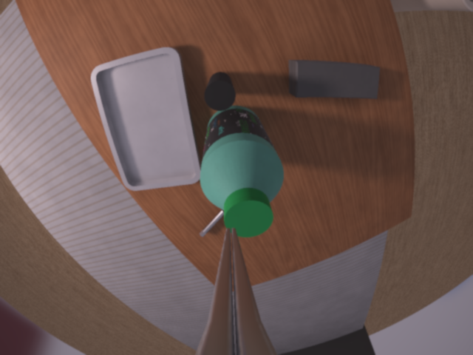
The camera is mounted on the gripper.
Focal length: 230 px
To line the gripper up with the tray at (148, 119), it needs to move 9.2 cm left.
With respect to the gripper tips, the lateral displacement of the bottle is 0.8 cm right.
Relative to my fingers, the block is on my right.
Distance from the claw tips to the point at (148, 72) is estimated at 19.8 cm.
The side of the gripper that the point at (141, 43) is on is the left.
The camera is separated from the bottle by 15.1 cm.
